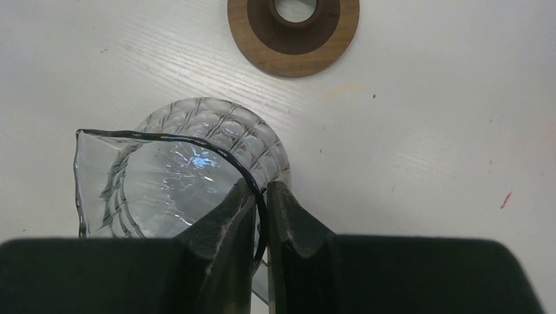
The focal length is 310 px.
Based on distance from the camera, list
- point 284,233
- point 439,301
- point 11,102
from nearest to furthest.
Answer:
point 439,301
point 284,233
point 11,102

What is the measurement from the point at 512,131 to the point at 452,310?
28.9 centimetres

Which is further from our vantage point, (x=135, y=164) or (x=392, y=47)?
(x=392, y=47)

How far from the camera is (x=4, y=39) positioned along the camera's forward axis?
0.23 m

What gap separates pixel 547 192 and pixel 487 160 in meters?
0.06

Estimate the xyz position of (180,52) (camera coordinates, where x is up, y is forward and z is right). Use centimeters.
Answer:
(8.2, 23.9, -7.6)

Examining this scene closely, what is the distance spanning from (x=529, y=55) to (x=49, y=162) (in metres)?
0.39

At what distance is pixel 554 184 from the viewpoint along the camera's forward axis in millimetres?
262

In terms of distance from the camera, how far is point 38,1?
9.09 inches

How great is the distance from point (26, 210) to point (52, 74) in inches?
4.32

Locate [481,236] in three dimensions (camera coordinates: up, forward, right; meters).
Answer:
(-0.065, 0.260, 0.167)

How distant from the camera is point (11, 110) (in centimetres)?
23.3

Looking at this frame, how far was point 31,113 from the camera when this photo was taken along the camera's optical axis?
234 mm

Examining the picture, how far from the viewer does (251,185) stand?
0.13m

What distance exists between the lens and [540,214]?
0.860ft

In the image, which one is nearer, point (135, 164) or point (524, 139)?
point (135, 164)

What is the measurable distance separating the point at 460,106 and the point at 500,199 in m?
0.08

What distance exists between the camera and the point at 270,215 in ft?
0.36

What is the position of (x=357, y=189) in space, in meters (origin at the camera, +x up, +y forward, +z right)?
(-0.026, 0.252, 0.064)

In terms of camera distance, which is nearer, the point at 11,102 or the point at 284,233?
the point at 284,233

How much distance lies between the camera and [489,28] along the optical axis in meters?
0.25

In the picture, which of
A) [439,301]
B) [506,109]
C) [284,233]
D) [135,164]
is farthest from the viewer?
[506,109]

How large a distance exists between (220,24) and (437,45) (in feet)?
0.57
